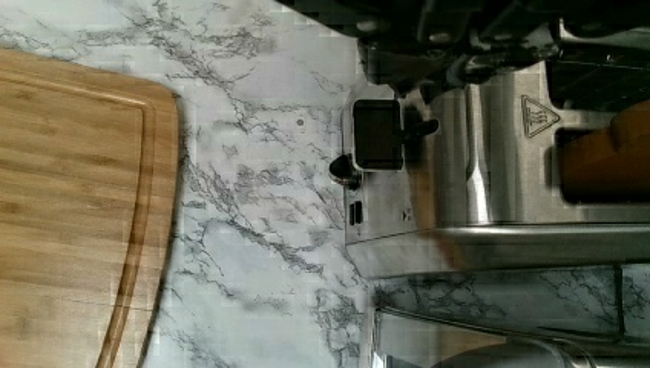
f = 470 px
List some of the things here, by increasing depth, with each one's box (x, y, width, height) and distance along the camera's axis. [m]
- shiny metal appliance: [342, 63, 308, 215], 0.235 m
- wooden cutting board: [0, 51, 178, 317], 0.343 m

